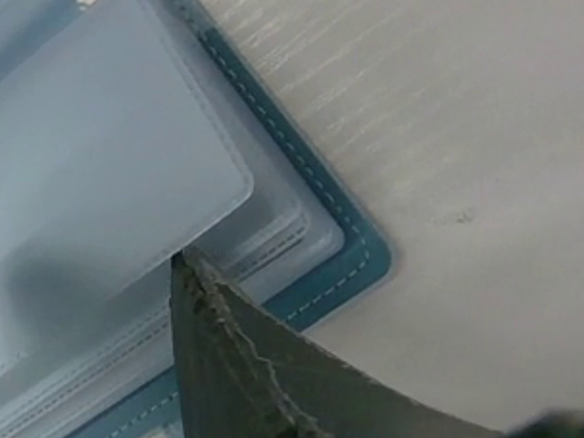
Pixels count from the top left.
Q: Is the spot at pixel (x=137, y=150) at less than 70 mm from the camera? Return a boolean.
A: false
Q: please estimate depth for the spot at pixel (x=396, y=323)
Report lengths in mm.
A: 173
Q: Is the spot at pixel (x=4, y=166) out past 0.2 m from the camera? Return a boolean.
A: false
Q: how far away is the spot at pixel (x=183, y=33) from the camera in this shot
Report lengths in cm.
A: 15.9
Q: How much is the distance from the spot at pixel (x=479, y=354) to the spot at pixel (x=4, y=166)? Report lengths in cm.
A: 9.8
